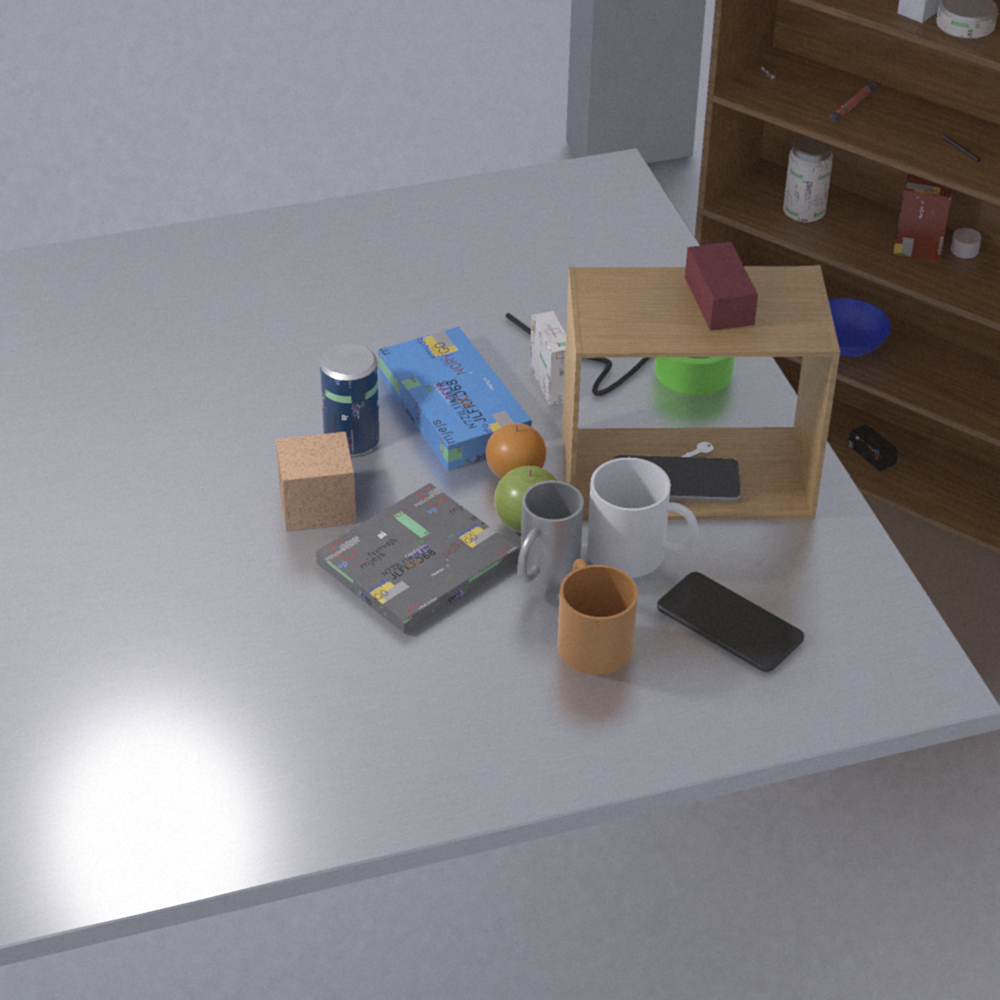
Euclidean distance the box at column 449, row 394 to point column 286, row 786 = 0.60 m
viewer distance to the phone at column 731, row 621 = 2.36 m
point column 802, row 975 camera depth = 3.00 m
